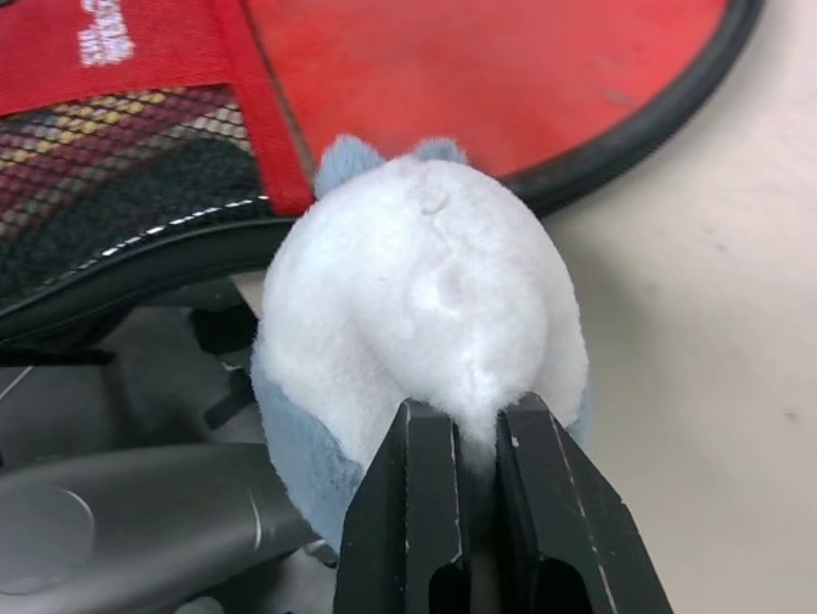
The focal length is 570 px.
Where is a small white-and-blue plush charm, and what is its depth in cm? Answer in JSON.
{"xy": [420, 286], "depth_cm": 8.9}
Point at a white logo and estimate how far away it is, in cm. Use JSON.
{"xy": [105, 42], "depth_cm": 17.8}
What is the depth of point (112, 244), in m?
0.161
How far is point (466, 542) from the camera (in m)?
0.063
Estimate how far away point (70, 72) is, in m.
0.176
